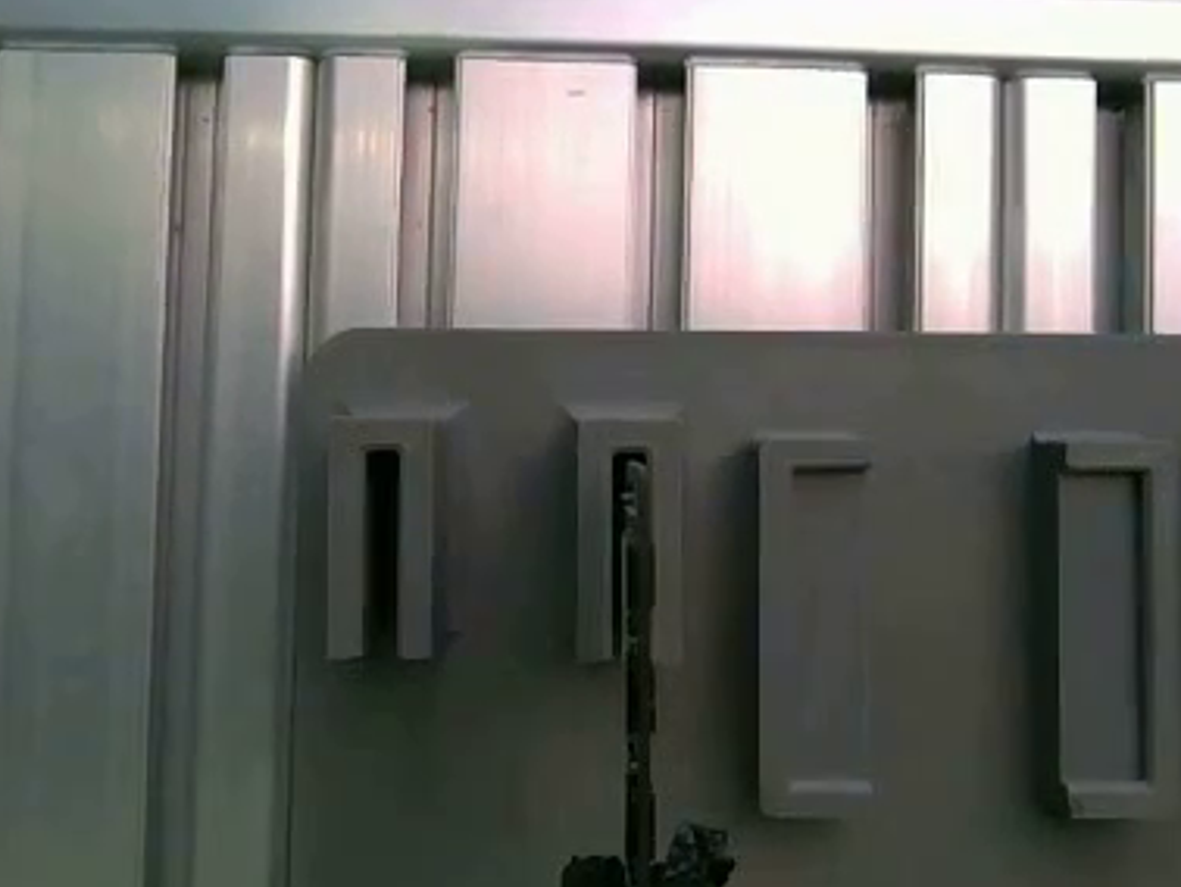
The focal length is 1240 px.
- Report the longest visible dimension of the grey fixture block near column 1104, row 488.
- around 5.9 centimeters
